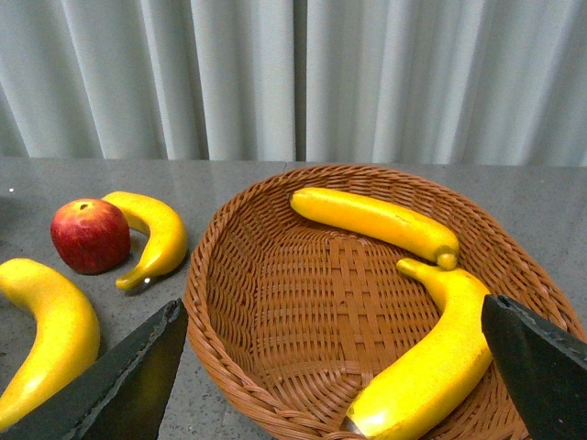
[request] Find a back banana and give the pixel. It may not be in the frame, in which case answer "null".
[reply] column 371, row 220
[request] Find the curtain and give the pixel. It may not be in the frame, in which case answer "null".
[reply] column 275, row 73
